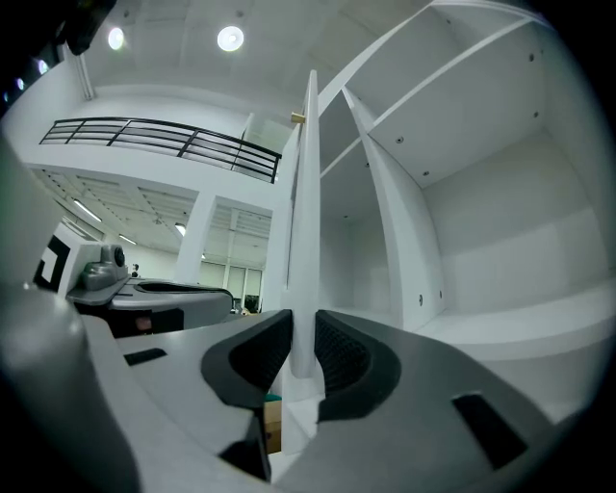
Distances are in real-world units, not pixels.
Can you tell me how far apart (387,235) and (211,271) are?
19.867 ft

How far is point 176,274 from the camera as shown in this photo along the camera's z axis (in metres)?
1.190

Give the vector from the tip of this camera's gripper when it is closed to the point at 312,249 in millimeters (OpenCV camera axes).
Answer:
(12, -47, 14)

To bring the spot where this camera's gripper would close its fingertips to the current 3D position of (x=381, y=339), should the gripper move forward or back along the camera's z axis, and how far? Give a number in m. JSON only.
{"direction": "back", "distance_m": 0.051}

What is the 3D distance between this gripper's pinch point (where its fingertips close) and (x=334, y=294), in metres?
0.347

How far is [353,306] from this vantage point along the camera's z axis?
440 millimetres

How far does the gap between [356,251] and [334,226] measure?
0.115 meters

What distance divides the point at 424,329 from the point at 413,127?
313 mm

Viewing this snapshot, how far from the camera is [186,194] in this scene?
1.569 metres

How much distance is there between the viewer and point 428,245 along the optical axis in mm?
220

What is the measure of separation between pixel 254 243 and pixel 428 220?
340.6cm

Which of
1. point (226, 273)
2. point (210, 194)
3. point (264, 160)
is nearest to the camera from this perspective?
point (210, 194)

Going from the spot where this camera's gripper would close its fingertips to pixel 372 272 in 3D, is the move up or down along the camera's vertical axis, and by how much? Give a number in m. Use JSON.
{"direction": "down", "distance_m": 0.038}

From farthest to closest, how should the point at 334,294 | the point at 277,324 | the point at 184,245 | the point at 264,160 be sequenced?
the point at 264,160
the point at 184,245
the point at 334,294
the point at 277,324

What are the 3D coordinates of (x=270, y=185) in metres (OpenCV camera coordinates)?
(-0.514, -0.844, 2.018)

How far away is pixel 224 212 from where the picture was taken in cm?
213.9

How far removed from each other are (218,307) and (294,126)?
12.959 ft

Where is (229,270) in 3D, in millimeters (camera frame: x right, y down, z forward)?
(-2969, 1051, 5227)

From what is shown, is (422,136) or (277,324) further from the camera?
(422,136)

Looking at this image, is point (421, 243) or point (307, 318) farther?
point (421, 243)

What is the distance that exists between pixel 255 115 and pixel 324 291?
396.9 centimetres

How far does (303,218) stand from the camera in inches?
5.00

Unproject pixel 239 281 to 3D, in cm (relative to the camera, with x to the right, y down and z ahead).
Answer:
(-262.4, 151.6, 532.3)

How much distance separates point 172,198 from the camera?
1.950 m

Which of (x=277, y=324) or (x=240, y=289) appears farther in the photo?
(x=240, y=289)

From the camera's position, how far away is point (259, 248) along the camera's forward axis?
3.648m

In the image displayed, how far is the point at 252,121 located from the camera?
272.6 cm
